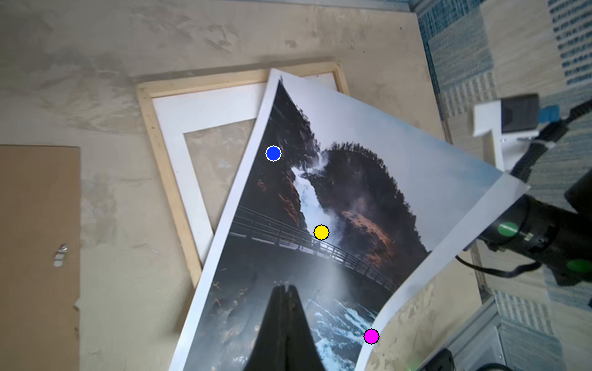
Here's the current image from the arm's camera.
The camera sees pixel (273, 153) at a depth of 34 cm.
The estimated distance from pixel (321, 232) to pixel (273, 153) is 14 cm.
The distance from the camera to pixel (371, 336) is 33 cm.
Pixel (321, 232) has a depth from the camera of 33 cm.
